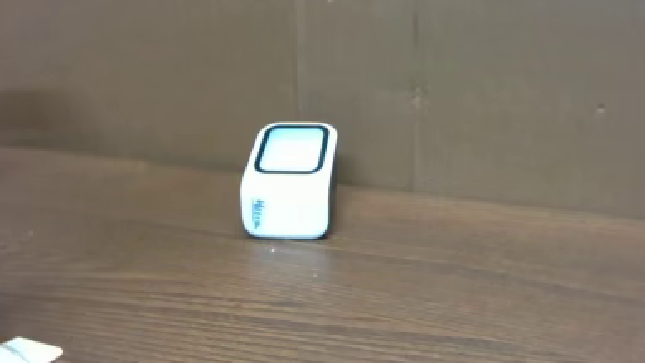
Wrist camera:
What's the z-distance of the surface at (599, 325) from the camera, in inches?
About 15.6 inches
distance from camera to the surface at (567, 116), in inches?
About 21.7 inches
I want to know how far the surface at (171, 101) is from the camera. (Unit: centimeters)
About 76.1 centimeters
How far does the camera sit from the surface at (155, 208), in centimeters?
About 64.3 centimeters
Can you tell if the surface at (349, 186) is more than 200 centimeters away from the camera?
No
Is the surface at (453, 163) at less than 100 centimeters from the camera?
Yes
